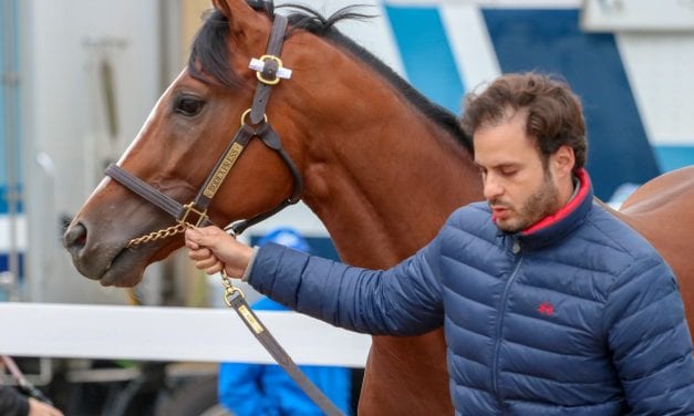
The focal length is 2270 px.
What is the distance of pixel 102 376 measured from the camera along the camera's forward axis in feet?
39.8

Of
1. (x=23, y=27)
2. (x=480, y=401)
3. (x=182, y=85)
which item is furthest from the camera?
(x=23, y=27)

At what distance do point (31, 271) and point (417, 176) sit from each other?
260 inches

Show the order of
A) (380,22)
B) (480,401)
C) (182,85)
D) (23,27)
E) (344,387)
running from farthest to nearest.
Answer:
(23,27) → (380,22) → (344,387) → (182,85) → (480,401)

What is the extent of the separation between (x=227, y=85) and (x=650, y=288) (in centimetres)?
164

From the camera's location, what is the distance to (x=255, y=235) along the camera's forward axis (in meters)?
10.5

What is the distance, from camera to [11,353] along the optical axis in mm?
8156

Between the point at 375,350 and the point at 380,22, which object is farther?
the point at 380,22

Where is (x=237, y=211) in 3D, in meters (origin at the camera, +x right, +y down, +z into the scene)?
(-0.27, 0.01, 5.49)

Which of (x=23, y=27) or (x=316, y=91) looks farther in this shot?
(x=23, y=27)

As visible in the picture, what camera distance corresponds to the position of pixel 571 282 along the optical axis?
416 cm

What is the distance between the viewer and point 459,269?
4.56 meters

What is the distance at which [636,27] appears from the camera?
9.77 m

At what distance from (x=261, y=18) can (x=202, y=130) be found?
34cm

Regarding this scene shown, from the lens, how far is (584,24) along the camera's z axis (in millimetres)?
9961

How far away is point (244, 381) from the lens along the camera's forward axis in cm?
855

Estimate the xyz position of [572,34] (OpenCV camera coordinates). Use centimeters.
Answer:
(100, -77, 1002)

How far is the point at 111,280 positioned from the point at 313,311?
0.55m

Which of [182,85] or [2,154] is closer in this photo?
[182,85]

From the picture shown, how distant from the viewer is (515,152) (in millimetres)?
4125

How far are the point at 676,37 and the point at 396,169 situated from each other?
4.43 m

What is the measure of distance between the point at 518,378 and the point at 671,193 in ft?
8.78

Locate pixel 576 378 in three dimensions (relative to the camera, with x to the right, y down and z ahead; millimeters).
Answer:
(420, 314, 4160)
